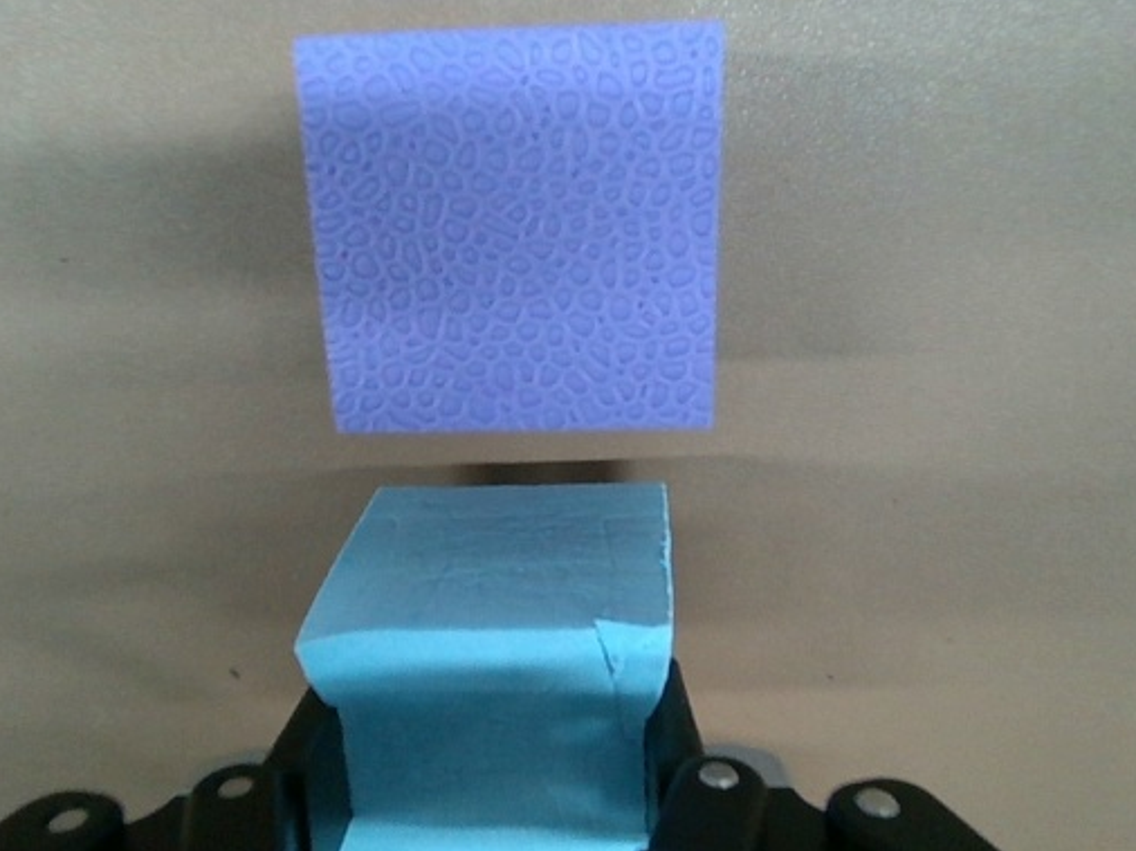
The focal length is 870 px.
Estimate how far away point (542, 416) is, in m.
0.134
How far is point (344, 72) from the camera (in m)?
0.120
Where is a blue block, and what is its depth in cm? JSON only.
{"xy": [486, 636], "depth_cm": 13.4}
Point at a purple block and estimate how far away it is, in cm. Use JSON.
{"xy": [515, 180], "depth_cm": 12.3}
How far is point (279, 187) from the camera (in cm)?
18.8
